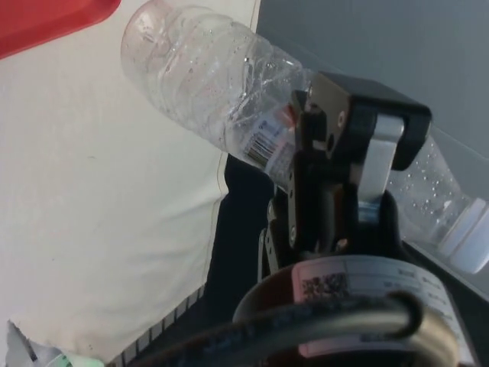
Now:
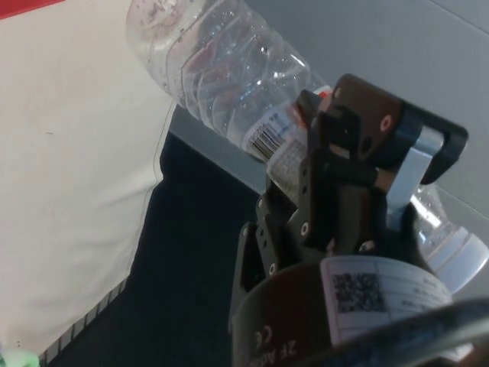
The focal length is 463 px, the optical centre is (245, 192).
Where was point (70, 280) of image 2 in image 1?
[139, 289]
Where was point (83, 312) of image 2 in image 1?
[158, 317]
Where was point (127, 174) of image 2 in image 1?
[188, 189]
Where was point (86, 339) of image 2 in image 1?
[164, 342]
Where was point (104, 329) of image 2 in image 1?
[181, 334]
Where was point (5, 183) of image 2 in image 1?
[50, 204]
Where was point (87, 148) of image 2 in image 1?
[138, 167]
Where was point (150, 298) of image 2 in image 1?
[227, 306]
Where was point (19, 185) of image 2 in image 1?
[66, 205]
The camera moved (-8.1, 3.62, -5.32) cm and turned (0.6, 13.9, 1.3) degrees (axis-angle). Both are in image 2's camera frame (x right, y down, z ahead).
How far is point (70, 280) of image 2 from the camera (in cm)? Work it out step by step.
In image 1: (139, 289)
Lens distortion: small
With the camera's turn undone = (139, 289) rotated by (-0.6, -13.9, -1.3) degrees = (13, 307)
Parallax in x = 13 - 70 = -57 px
Pixels from centre = 13 - 245 = -232 px
Depth = (focal length · move right - pixels from centre · move ahead) / parallax = (463 · (-8.1) - (-232) · (-5.32)) / (-57) = (-3750.3 - 1234.24) / (-57) = -4984.54 / (-57) = 87.4 cm
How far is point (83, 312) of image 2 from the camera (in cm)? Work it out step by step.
In image 1: (158, 317)
Lens distortion: small
With the camera's turn undone = (158, 317) rotated by (-0.6, -13.9, -1.3) degrees = (36, 336)
Parallax in x = 36 - 83 = -47 px
Pixels from centre = 36 - 245 = -209 px
Depth = (focal length · move right - pixels from centre · move ahead) / parallax = (463 · (-8.1) - (-209) · (-5.32)) / (-47) = (-3750.3 - 1111.88) / (-47) = -4862.18 / (-47) = 103.5 cm
